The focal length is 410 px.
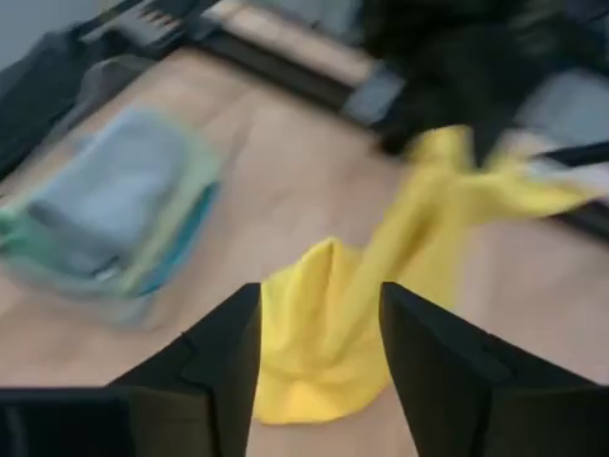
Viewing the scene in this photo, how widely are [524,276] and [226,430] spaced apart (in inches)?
21.19

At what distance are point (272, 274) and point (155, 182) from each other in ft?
0.505

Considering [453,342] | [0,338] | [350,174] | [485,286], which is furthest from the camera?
[350,174]

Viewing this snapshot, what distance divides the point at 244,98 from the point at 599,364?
0.556 meters

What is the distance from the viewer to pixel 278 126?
579 mm

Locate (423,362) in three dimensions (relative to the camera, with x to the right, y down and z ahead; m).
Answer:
(0.023, 0.026, 0.081)

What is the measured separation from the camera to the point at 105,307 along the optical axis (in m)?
0.347

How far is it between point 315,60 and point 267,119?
0.570 ft

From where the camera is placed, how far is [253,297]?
95 mm

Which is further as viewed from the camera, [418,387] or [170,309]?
[170,309]

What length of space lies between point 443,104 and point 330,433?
0.941ft

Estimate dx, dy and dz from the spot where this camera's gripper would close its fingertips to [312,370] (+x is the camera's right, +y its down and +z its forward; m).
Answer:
(0.002, 0.099, 0.234)

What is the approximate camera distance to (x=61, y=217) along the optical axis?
1.023ft

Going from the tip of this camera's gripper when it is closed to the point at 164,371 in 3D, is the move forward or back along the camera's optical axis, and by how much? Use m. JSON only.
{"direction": "back", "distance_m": 0.049}

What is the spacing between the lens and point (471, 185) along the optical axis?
234 mm

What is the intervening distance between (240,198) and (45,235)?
0.728 ft

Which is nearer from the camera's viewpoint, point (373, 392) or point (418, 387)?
point (418, 387)

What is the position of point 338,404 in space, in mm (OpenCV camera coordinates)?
(29, 155, 361)

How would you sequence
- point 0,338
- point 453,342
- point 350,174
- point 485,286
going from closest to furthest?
1. point 453,342
2. point 0,338
3. point 485,286
4. point 350,174

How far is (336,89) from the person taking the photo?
63.5cm

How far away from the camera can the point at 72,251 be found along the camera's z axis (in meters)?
0.318

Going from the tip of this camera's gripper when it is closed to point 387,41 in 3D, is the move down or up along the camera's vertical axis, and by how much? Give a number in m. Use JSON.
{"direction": "up", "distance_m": 0.141}

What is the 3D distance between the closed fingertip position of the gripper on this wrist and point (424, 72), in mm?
209

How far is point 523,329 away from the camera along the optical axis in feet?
1.562

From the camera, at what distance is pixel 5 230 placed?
1.038 feet

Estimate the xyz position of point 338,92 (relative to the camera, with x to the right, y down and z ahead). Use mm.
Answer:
(50, -209, 633)

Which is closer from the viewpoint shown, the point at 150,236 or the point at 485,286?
the point at 150,236
